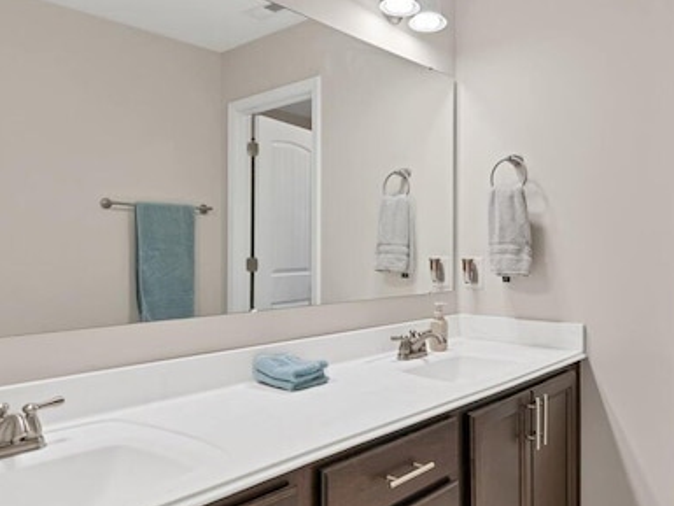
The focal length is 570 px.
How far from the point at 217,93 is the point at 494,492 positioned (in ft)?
4.56

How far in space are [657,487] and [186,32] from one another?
83.3 inches

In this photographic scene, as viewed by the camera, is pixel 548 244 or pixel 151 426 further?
pixel 548 244

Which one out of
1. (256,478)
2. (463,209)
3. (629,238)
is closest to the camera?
(256,478)

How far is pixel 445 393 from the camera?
1.51 m

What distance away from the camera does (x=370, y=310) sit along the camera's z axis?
2.15m

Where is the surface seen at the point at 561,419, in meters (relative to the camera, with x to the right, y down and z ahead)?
(0.79, 0.59, 2.01)

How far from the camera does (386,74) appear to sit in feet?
7.28

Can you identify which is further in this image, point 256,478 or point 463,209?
point 463,209

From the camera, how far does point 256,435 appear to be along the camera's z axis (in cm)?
121

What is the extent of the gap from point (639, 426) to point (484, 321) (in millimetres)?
693

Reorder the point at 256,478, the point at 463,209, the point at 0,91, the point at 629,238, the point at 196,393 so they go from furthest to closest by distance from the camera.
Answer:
1. the point at 463,209
2. the point at 629,238
3. the point at 196,393
4. the point at 0,91
5. the point at 256,478

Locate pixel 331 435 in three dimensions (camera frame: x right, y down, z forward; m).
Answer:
(-0.01, 0.38, 1.20)

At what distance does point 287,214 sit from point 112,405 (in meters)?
0.77

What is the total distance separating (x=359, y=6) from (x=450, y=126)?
687 mm

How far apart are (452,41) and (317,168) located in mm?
1036

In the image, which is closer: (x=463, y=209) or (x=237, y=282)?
(x=237, y=282)

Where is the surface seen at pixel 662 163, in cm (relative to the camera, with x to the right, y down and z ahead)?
(113, -31, 193)

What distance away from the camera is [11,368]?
4.22 feet

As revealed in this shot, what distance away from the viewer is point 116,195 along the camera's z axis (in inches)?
57.2

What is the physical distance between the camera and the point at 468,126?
8.11ft

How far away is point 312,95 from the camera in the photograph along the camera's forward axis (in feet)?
6.36

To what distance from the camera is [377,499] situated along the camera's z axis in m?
1.29
